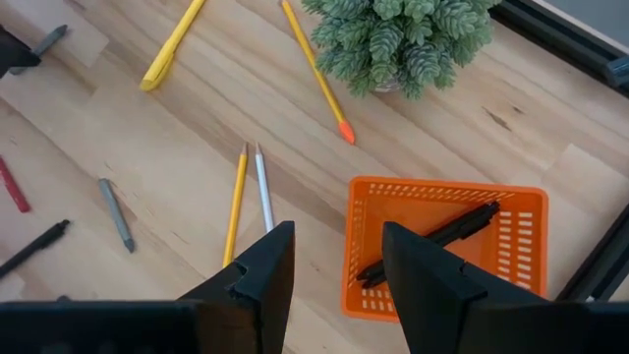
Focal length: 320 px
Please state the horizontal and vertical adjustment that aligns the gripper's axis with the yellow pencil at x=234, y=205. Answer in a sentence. The gripper should go 9.1 cm left and 8.5 cm down.
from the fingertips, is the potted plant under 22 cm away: Yes
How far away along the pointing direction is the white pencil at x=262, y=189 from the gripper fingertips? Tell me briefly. 20.6 cm more.
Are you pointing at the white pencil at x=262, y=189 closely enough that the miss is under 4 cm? No
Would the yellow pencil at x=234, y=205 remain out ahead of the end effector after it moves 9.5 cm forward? Yes
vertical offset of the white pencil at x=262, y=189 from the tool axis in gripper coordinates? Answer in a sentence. The up/down move of the end effector in its own frame that lines it up with the white pencil at x=262, y=189 is 6.9 cm down.
